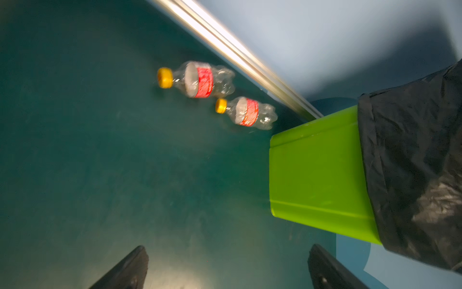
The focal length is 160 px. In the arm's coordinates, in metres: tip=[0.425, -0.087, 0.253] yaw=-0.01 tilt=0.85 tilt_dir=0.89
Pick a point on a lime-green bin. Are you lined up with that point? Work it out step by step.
Lime-green bin: pixel (318, 192)
Going straight down, the gripper lands at: (148, 203)
Gap right in the image ≈ 0.305 m
Gap up in the image ≈ 0.014 m
Image right, in the arm's axes = (cos(yaw), sin(yaw)) = (cos(-0.01), sin(-0.01)) = (1.000, -0.010)
Image up, in the arm's axes = (-sin(yaw), cos(yaw)) = (0.010, 1.000)
Move = gap right × image right + gap up × image up = 0.305 × (1.000, -0.010) + 0.014 × (0.010, 1.000) = (0.305, 0.011) m
Goal = tip + move = (0.425, -0.087) + (0.305, 0.011) = (0.730, -0.076) m
Length of the move = √(0.305² + 0.011²) = 0.305 m
Lined up (within 0.02 m)? 0.305 ≥ 0.02, so no
